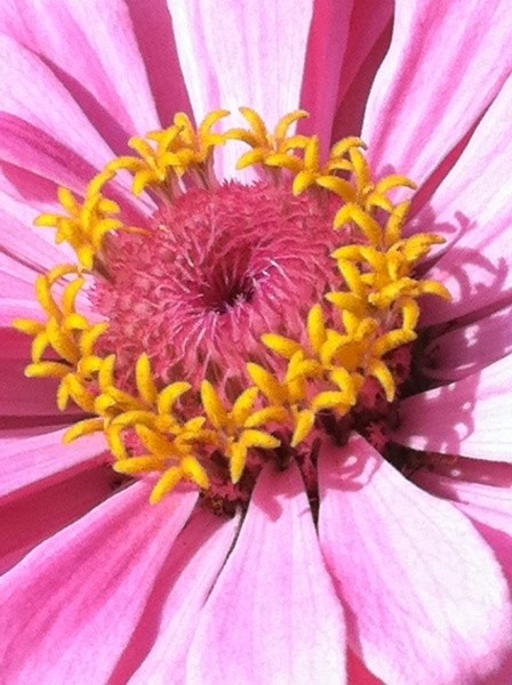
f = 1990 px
width of the pink flower center @ (232, 306) in scene:
25mm
real length of the central spiral of pink florets:
17mm
